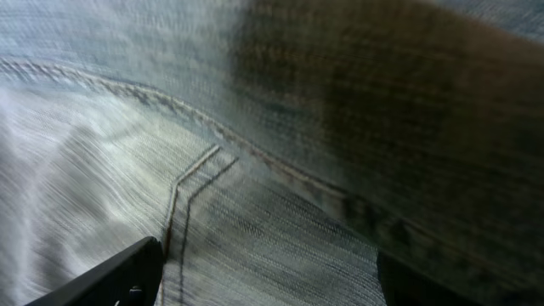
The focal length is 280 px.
pixel (249, 270) depth	12.7 centimetres
pixel (382, 270) compared to pixel (221, 269), nearer	pixel (382, 270)
depth of pixel (106, 188)	14.5 centimetres
depth to pixel (102, 271)	6.6 centimetres
viewer distance to pixel (206, 164)	12.8 centimetres
pixel (233, 167) depth (from camera)	12.6 centimetres
